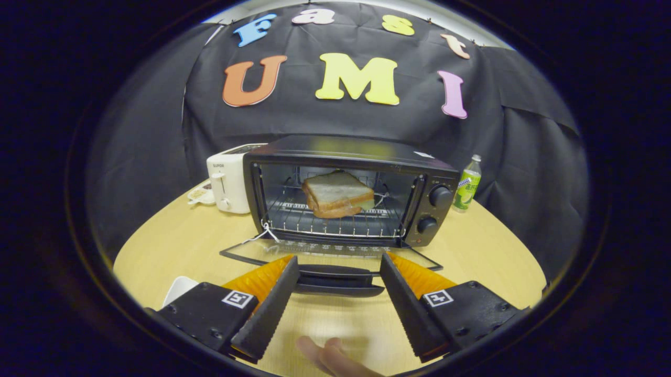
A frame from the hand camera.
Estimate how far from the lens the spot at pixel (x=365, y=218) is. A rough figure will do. Along the camera's viewing axis, the spot at pixel (x=365, y=218) is 36cm out.
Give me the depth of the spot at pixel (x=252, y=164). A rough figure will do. The spot at pixel (x=252, y=164) appears at a camera distance of 21cm.
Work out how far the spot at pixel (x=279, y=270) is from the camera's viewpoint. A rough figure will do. Measured from the camera, the spot at pixel (x=279, y=270) is 11cm away.
